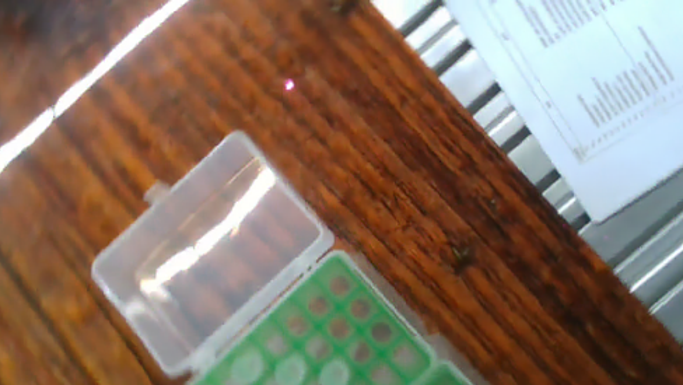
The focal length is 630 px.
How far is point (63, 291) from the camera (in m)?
0.470
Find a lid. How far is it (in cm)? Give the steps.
Location: (224, 242)
Opposite edges: (132, 327), (288, 184)
Apparent size = √((288 − 132)² + (327 − 184)²) = 212 px
Actual size ≈ 15.5 cm
Depth = focal length × actual size / apparent size = 630 × 15.5 / 212 = 46.1 cm
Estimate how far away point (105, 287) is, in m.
0.467
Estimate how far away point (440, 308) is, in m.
0.451
